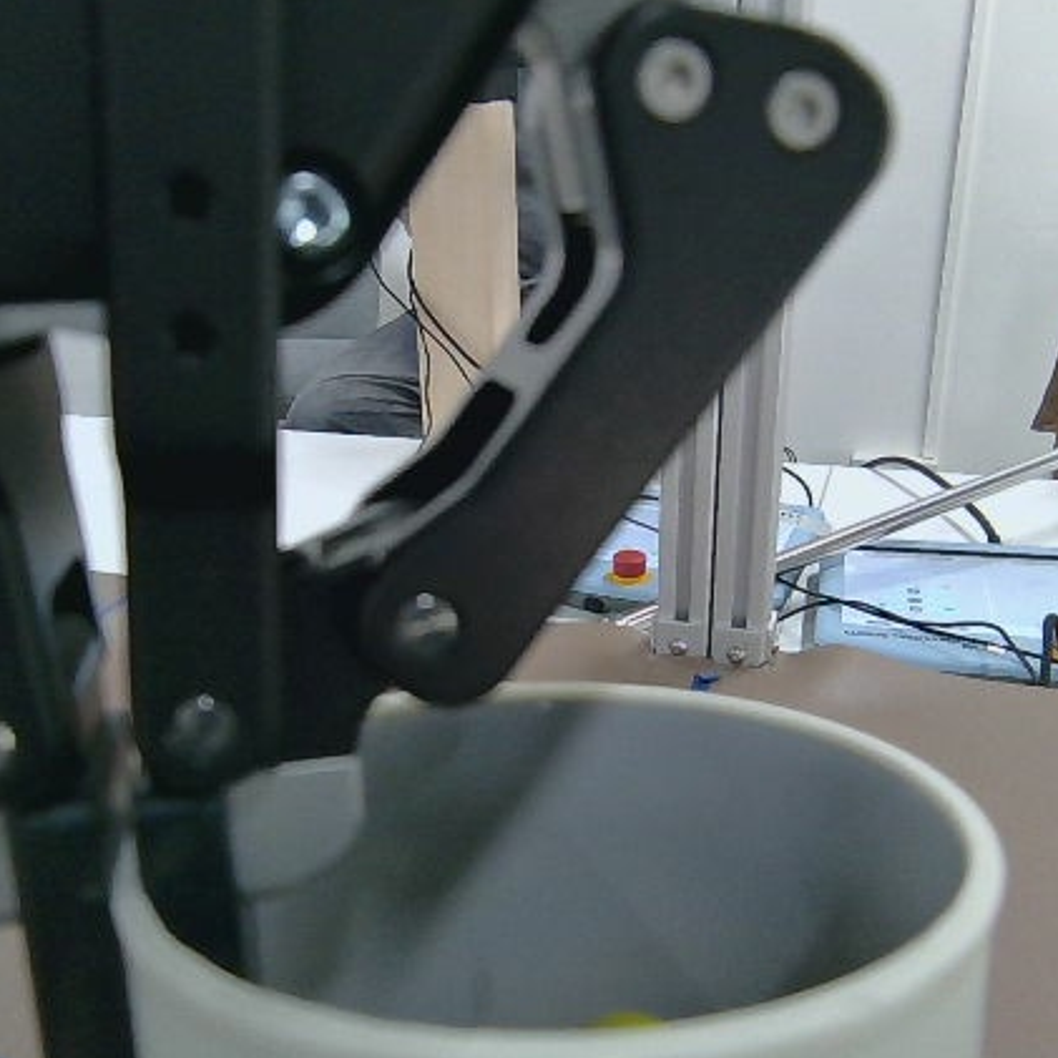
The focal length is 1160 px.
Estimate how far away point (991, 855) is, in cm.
11.4
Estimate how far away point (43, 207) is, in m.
0.092
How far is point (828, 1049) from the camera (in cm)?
9.1
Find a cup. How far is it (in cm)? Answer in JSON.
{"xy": [632, 941], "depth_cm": 15.6}
